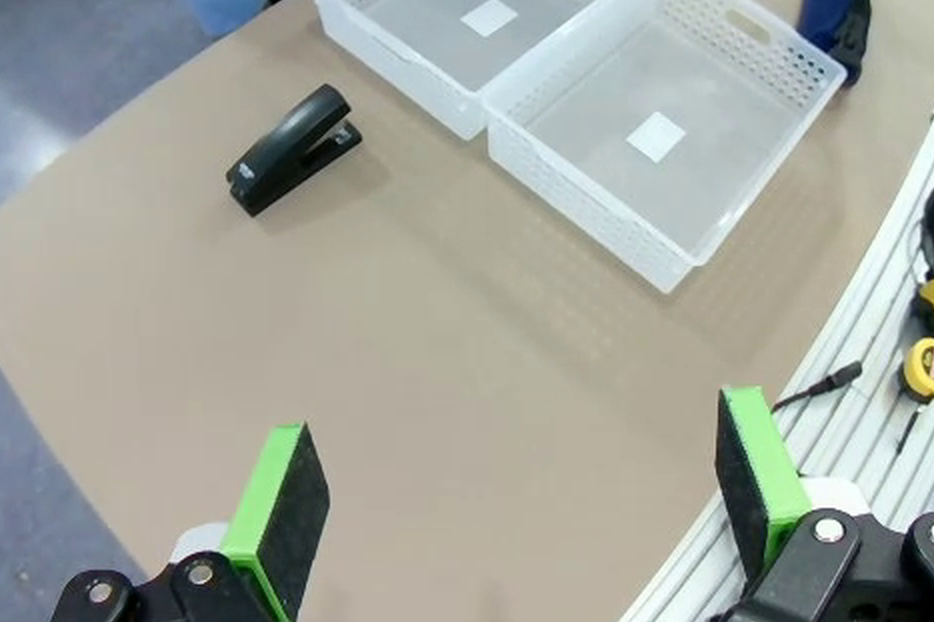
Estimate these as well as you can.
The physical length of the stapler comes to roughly 11.6 cm.
